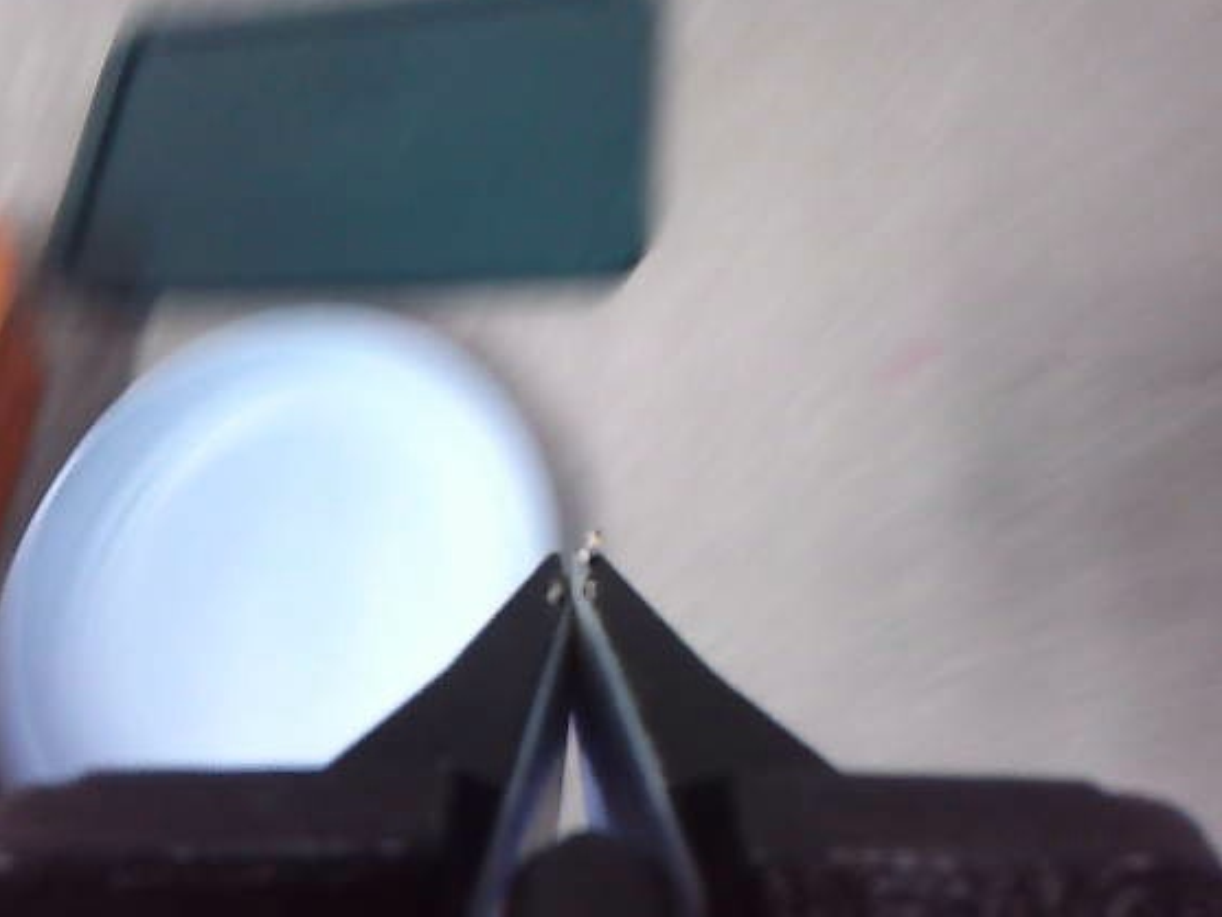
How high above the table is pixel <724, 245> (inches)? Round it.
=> ~0 inches
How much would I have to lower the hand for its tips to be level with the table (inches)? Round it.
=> ~7 inches
